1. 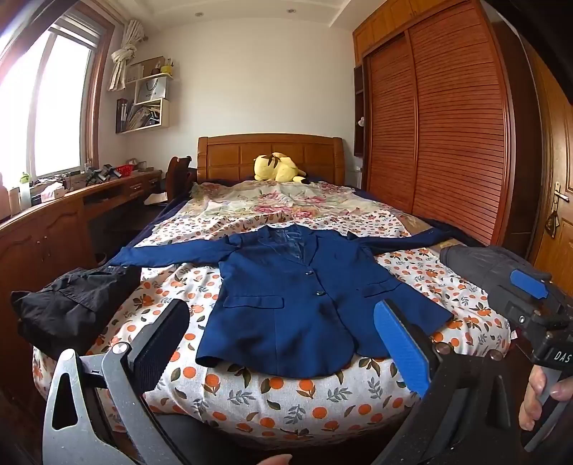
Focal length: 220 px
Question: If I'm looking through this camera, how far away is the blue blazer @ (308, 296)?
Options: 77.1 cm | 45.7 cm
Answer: 45.7 cm

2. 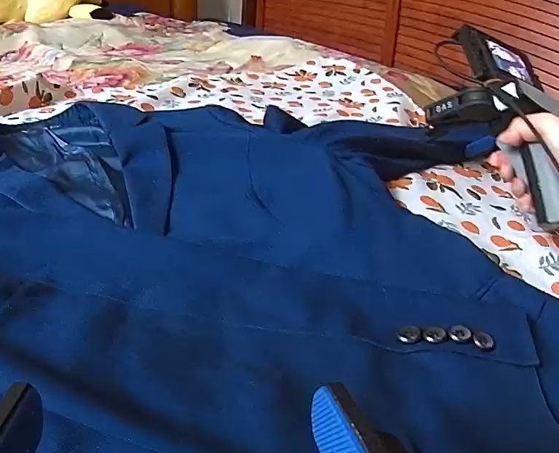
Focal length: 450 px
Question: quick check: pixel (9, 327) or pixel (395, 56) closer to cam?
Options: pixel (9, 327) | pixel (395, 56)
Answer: pixel (9, 327)

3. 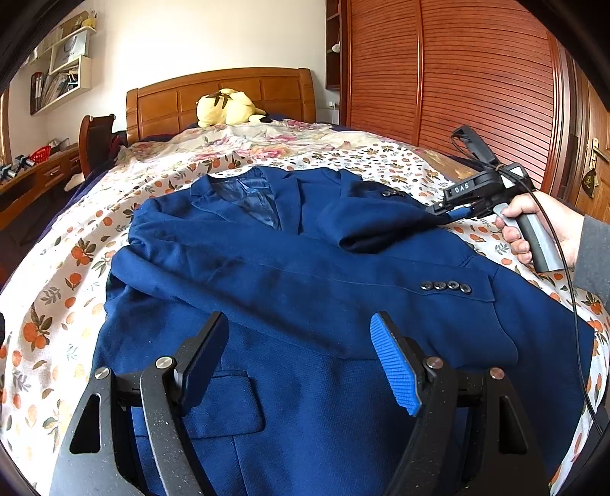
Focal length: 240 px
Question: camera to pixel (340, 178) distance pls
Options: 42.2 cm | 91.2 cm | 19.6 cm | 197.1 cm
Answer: 42.2 cm

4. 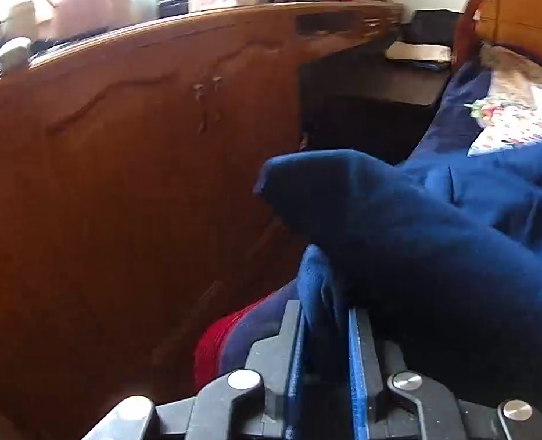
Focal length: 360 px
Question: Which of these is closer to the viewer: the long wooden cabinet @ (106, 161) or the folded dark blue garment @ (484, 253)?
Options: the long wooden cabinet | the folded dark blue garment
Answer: the folded dark blue garment

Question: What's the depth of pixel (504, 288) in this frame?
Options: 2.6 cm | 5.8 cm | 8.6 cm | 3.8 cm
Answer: 8.6 cm

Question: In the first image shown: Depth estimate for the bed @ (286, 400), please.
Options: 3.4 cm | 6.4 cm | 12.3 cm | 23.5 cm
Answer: 23.5 cm

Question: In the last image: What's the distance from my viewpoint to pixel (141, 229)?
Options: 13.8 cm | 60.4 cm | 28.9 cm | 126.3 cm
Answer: 60.4 cm

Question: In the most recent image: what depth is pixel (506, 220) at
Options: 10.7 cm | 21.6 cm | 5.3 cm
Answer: 21.6 cm

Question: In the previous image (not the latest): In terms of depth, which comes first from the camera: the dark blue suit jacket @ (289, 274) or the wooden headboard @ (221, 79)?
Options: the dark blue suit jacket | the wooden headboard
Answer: the dark blue suit jacket

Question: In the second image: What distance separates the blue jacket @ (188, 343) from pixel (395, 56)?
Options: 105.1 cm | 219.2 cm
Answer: 105.1 cm

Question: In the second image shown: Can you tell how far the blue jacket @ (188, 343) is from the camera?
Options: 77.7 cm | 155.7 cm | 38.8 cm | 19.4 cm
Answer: 19.4 cm

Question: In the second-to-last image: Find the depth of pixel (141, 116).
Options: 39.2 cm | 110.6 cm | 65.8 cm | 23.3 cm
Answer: 110.6 cm

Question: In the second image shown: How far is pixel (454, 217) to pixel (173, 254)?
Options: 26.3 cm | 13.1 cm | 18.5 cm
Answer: 26.3 cm

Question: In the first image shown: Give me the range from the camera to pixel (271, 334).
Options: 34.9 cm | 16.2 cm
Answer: 34.9 cm

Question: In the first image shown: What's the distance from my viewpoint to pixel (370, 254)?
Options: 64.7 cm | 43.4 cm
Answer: 64.7 cm

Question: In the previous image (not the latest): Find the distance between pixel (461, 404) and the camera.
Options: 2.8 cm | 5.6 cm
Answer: 5.6 cm

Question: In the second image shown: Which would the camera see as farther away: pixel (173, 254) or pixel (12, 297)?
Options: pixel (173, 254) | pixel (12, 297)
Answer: pixel (173, 254)

